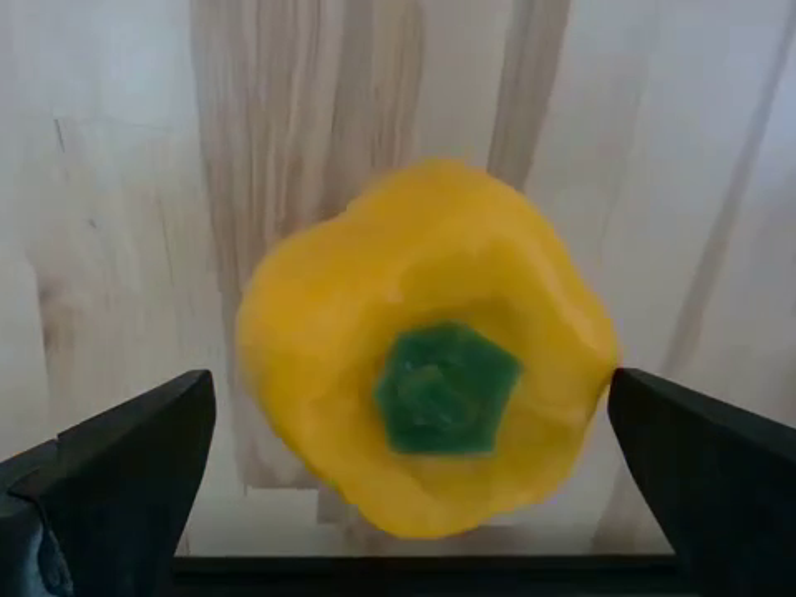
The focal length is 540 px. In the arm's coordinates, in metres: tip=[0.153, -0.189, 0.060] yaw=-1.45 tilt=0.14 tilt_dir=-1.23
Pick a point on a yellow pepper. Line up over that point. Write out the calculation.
Yellow pepper: at (423, 345)
Spot straight below the gripper: (413, 397)
Gap right in the picture ≈ 0.002 m
Gap up in the picture ≈ 0.011 m
Picture right, in the arm's axes = (cos(yaw), sin(yaw)) = (cos(-1.45), sin(-1.45)) = (0.121, -0.993)
Picture up, in the arm's axes = (-sin(yaw), cos(yaw)) = (0.993, 0.121)
Move = gap right × picture right + gap up × picture up = 0.002 × (0.121, -0.993) + 0.011 × (0.993, 0.121) = (0.011, -0.001) m
Target = tip + move = (0.153, -0.189) + (0.011, -0.001) = (0.164, -0.190) m
Distance to move = √(0.011² + (-0.001)²) = 0.011 m
Lined up before the move (within 0.02 m)? 0.011 < 0.02, so yes
